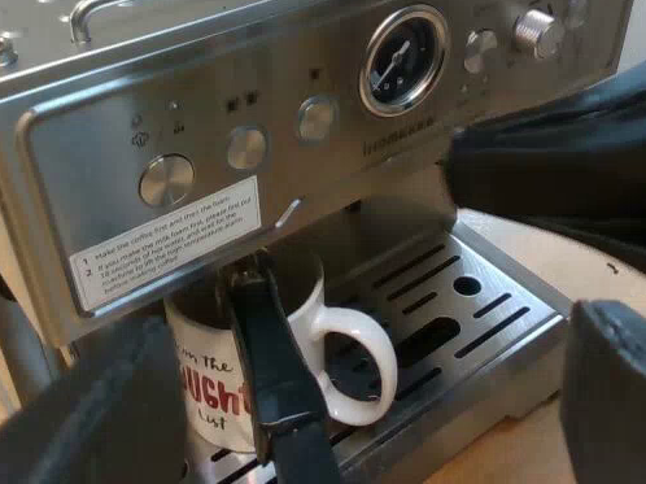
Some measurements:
Q: Suppose a robot must pull the drip tray located at column 476, row 340, not push it, so it ends up further off-centre in the image. Which side of the drip tray located at column 476, row 340 should the gripper hold, right or left?
A: Right
Q: Would the part of the drip tray located at column 476, row 340 survive a crop that discards the left half of the image?
A: Yes
Q: If the white mug were slid straight up to the top edge of the photo, would it still be in the right half?
A: No
